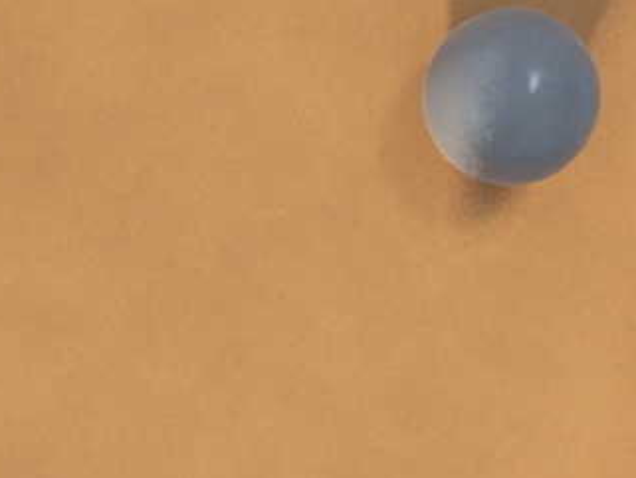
Seen from the camera, the ball at <512, 96> lies at a depth of 14.8 centimeters.
From the lens, the point at <581, 56> is about 15.3 centimeters away.
The point at <635, 375> lies at roughly 18.5 centimeters from the camera.
